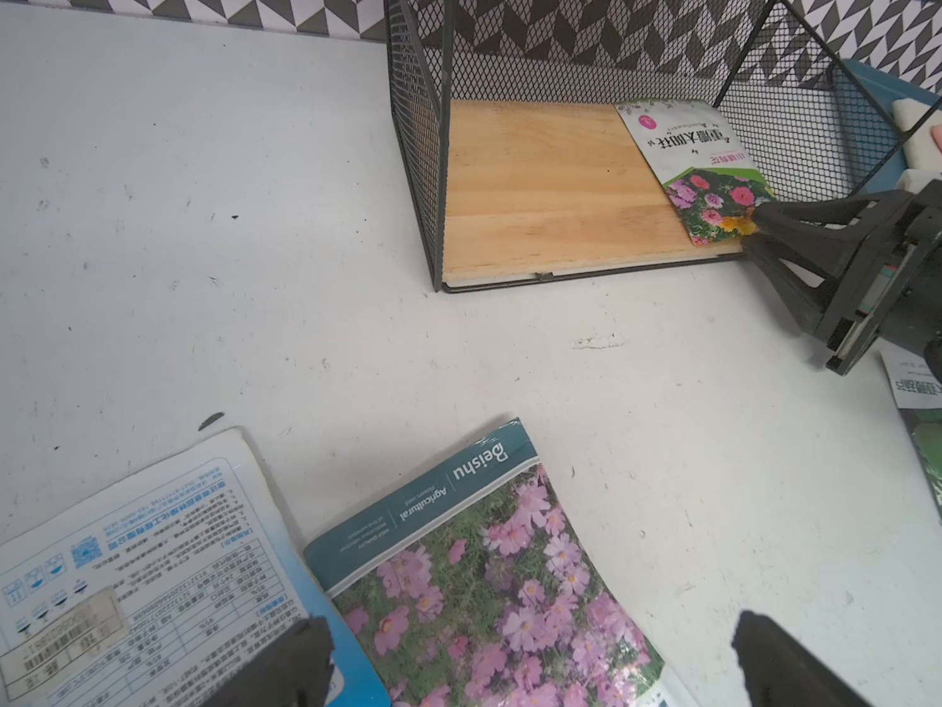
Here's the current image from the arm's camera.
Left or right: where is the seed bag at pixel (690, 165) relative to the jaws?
right

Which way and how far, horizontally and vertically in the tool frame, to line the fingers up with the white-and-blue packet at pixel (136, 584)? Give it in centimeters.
left by 14.5 cm / down by 5.2 cm

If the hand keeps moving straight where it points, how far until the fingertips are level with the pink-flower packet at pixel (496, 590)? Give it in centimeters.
6.4 cm

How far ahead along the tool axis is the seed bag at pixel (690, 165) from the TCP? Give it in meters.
0.326 m

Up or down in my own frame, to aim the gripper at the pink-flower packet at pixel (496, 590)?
down

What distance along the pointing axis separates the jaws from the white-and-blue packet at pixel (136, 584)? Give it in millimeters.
51 mm

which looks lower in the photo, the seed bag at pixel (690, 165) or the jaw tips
the jaw tips

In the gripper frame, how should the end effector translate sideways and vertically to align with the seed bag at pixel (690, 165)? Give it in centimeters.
right by 15.2 cm / up by 7.9 cm

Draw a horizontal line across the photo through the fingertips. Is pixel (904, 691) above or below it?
below

